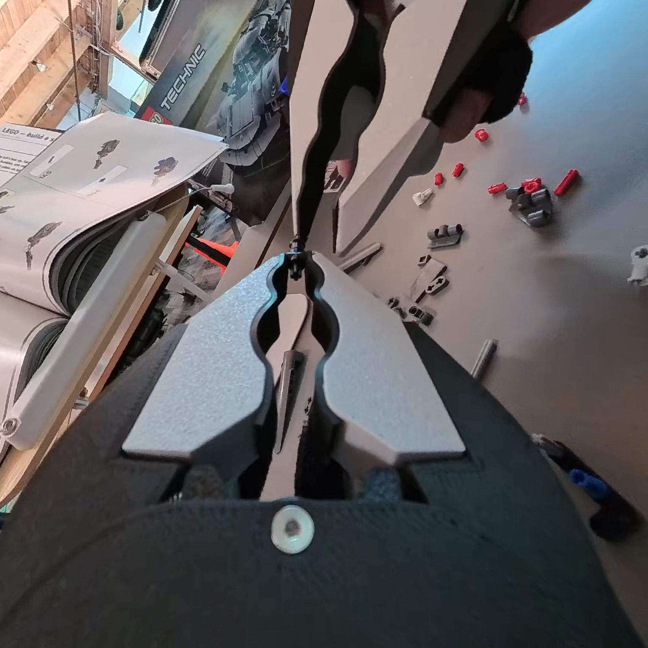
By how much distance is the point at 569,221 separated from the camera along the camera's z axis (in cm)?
19.2

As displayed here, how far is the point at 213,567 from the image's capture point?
0.157 feet

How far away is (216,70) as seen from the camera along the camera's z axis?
1.666 feet

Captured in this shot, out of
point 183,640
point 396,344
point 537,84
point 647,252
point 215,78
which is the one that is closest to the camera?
point 183,640

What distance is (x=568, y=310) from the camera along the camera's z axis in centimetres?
17.4

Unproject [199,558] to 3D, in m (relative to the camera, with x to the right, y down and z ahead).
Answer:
(-0.017, 0.031, 0.048)

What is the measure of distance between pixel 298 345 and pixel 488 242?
0.618 feet

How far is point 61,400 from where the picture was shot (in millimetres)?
257

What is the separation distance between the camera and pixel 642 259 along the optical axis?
0.153 metres

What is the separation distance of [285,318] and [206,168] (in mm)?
346

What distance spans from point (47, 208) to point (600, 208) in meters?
0.404

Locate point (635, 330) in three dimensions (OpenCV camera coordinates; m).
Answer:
(0.125, 0.000, 0.153)

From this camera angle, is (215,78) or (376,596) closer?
(376,596)

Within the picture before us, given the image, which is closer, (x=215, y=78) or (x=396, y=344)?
(x=396, y=344)

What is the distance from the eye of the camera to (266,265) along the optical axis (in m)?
0.119

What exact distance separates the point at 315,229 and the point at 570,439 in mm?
345

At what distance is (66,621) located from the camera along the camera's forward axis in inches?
1.66
